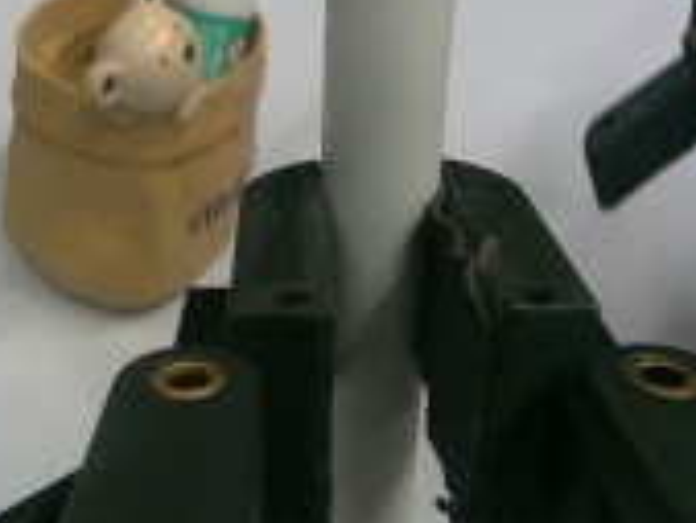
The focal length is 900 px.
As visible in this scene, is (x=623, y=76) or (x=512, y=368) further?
(x=623, y=76)

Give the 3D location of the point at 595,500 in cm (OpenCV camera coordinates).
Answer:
(2.0, 1.9, 7.5)

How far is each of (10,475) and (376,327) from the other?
16.9 centimetres

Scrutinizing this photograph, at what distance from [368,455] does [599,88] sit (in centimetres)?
33.5

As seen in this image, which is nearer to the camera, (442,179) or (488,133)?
(442,179)

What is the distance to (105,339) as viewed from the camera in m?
0.273

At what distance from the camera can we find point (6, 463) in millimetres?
239

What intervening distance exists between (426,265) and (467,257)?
15 millimetres

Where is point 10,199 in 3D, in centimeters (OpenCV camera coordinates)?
(-10.4, -1.9, 26.8)

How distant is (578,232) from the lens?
1.127 feet

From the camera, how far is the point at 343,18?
0.297ft

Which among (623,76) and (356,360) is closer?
(356,360)

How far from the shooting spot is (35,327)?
27.2 centimetres

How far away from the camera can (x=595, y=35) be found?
447 millimetres

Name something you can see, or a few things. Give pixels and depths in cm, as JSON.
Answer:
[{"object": "pen", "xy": [389, 26], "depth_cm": 8.9}]

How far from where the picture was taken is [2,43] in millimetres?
368

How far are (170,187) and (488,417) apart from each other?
18.5 cm

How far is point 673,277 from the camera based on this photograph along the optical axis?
33.4cm
